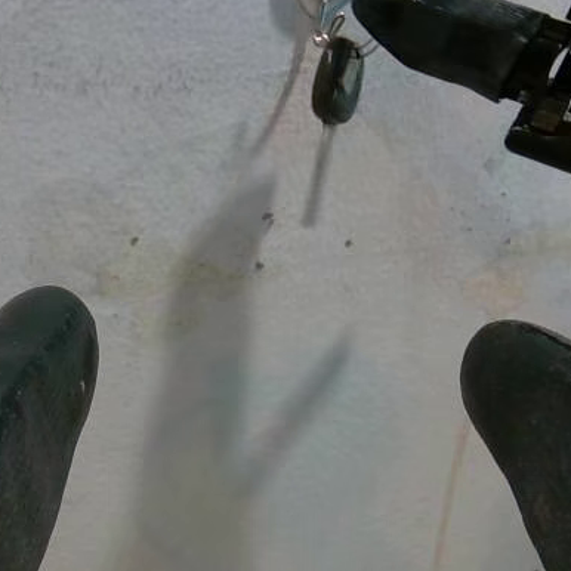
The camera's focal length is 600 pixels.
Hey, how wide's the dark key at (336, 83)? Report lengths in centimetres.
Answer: 2.1 centimetres wide.
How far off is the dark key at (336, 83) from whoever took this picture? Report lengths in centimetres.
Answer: Close to 25.9 centimetres.
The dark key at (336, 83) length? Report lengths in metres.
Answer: Around 0.036 metres, longest side.
